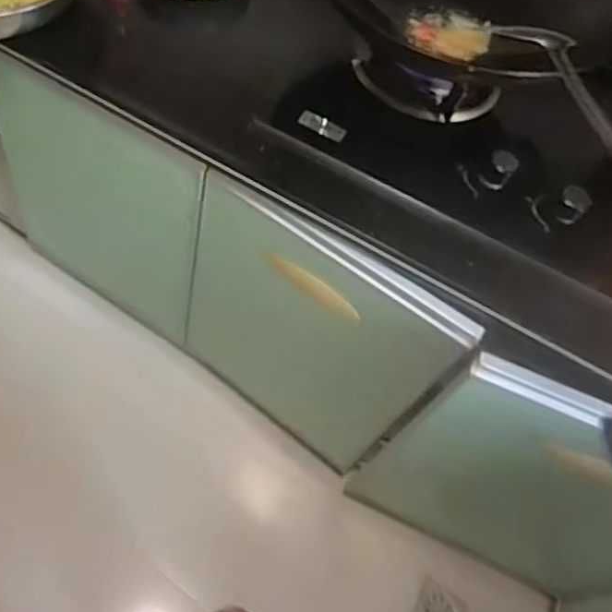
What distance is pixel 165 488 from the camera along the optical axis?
1.362 meters

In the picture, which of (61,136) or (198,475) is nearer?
(61,136)

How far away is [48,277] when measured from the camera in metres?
1.489

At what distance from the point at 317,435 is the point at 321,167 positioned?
72.4 centimetres

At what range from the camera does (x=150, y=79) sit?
1.096 meters

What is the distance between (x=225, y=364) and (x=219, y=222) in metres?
0.320

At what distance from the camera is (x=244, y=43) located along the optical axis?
3.614 ft

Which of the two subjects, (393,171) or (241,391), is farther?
(241,391)

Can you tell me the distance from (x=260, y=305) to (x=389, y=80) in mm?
574

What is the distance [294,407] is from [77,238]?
0.586 metres

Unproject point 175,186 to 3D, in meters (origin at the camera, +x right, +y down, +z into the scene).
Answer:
(-0.245, -0.225, 1.158)

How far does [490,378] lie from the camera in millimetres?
830

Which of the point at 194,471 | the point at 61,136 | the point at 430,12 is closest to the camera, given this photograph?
the point at 430,12

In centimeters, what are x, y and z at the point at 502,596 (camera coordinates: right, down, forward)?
(36.1, 54.5, 148.2)

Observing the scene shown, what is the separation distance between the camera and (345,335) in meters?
1.363

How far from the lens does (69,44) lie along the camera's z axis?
995 mm

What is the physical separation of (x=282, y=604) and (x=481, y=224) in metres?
0.844

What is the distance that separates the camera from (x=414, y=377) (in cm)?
133.7

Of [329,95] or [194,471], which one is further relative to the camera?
[194,471]

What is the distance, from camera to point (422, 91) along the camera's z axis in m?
0.938

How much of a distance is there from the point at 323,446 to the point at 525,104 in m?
0.789

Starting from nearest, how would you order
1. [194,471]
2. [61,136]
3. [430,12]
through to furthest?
[430,12], [61,136], [194,471]

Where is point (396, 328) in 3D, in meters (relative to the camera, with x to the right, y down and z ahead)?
(0.164, 0.031, 1.319)
